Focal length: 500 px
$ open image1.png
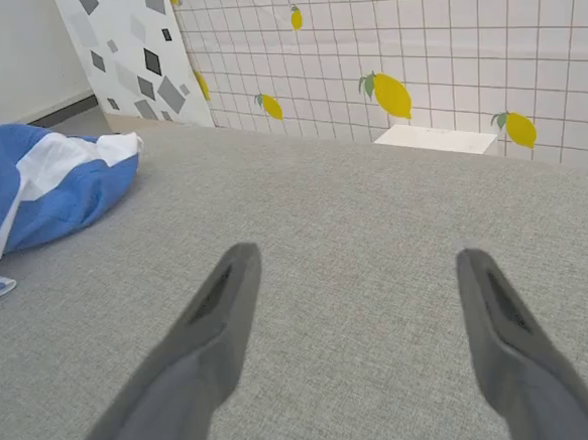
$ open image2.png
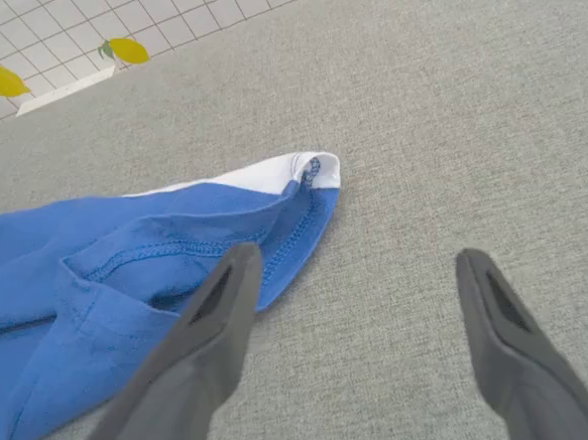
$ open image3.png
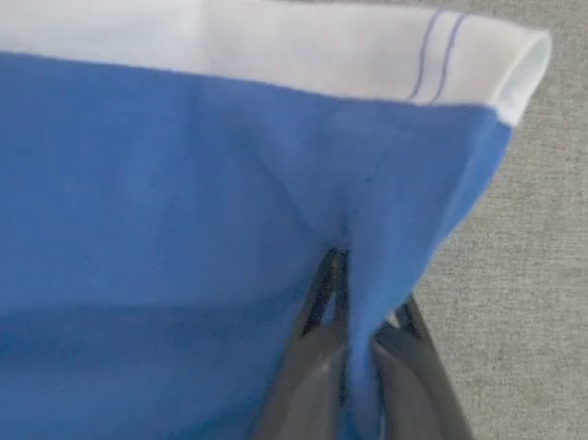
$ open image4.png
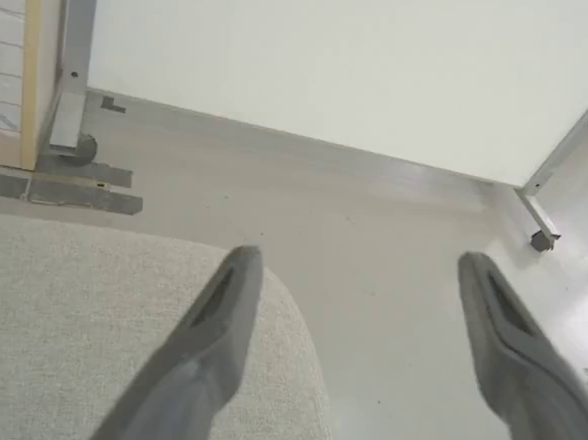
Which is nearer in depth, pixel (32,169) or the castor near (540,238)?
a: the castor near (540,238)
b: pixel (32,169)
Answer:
b
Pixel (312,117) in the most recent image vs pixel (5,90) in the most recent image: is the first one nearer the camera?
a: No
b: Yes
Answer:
a
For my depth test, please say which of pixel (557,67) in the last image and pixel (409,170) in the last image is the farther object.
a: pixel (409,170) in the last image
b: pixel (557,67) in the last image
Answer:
a
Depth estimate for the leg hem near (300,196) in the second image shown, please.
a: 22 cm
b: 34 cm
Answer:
a
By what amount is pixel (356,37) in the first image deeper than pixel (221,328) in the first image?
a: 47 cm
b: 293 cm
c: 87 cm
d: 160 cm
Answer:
c
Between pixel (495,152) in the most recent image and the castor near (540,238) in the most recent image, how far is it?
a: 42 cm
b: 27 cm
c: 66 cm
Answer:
b
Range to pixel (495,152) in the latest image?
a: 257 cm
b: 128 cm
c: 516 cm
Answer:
b
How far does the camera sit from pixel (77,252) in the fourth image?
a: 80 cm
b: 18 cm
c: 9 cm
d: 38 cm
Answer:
d
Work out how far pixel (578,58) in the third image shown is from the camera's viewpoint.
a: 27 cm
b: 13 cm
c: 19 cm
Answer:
b
